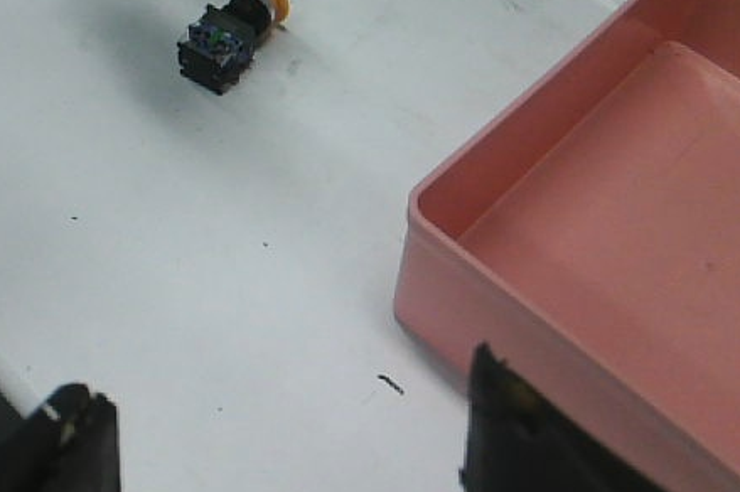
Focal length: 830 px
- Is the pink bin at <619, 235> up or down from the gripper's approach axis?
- Down.
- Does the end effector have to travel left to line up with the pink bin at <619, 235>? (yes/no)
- No.
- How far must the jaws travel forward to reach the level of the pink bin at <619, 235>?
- Approximately 0.341 meters.
